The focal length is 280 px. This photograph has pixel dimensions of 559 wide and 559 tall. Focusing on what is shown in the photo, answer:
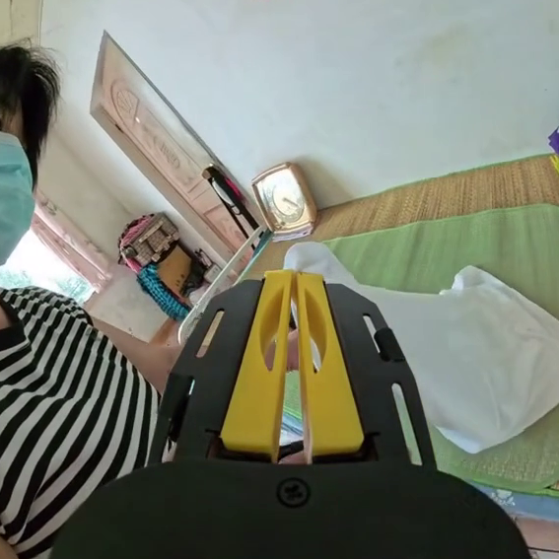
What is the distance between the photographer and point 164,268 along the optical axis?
2.594 metres

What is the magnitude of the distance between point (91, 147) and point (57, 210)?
0.814 meters

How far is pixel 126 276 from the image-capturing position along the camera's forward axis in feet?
9.571

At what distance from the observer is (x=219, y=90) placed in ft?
3.570

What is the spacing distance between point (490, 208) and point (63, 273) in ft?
11.673

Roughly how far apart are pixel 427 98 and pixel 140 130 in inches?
72.36

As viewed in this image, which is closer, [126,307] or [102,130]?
[102,130]

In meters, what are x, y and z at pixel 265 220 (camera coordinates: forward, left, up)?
(1.496, 0.076, 0.324)

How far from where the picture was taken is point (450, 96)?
2.183 ft

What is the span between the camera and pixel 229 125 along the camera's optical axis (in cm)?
122.9

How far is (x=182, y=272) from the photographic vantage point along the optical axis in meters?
2.707

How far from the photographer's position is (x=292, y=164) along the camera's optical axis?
120.4 cm

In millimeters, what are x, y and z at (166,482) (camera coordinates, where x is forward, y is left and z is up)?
(45, 23, -41)

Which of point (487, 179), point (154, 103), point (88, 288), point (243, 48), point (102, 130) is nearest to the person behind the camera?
point (487, 179)

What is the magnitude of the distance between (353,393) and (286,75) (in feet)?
3.811

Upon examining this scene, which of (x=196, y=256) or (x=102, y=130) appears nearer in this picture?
(x=102, y=130)

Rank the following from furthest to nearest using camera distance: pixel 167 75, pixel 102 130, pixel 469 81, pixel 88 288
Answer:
pixel 88 288 > pixel 102 130 > pixel 167 75 > pixel 469 81

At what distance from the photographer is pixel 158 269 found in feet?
8.324

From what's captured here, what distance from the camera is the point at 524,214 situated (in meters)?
0.562

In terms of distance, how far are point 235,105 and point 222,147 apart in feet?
0.922

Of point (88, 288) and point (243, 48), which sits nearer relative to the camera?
point (243, 48)

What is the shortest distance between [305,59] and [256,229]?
930 mm

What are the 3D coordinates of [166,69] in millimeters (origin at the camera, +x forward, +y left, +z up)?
(1106, 590, 1068)
